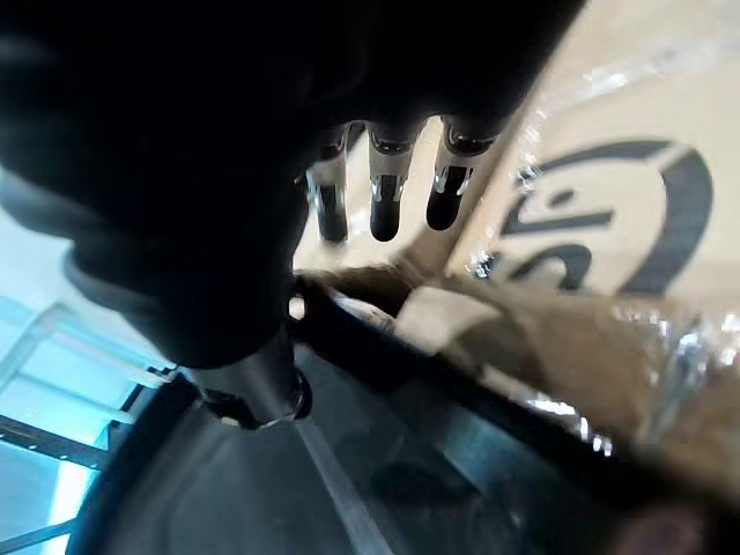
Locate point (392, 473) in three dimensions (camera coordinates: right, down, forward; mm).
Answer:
(11, 60, 115)

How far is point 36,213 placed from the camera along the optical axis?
0.155ft

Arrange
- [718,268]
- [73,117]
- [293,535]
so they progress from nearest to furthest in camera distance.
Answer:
1. [73,117]
2. [718,268]
3. [293,535]

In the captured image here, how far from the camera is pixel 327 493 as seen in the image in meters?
0.12

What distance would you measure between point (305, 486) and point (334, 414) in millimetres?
27

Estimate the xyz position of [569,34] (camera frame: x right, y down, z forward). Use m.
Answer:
(0.129, -0.157, 0.212)

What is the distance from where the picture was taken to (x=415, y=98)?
0.07 m

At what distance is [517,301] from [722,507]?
72 mm

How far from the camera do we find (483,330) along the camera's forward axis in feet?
0.41

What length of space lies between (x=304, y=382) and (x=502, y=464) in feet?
0.21

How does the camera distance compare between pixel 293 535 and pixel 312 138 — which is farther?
pixel 293 535

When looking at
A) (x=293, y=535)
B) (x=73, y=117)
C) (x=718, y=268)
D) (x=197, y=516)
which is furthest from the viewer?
(x=197, y=516)

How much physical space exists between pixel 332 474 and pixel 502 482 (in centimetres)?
5.6

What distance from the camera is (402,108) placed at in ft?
0.23

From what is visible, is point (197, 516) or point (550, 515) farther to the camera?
point (197, 516)

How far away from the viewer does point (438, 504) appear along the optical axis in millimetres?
104

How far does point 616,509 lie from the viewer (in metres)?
0.09

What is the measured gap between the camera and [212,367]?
3.03 inches

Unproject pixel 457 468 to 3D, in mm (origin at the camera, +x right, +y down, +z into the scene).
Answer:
(30, 55, 108)

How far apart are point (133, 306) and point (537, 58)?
8.4 cm

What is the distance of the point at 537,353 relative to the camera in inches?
4.31

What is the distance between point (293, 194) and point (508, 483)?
10.0 cm
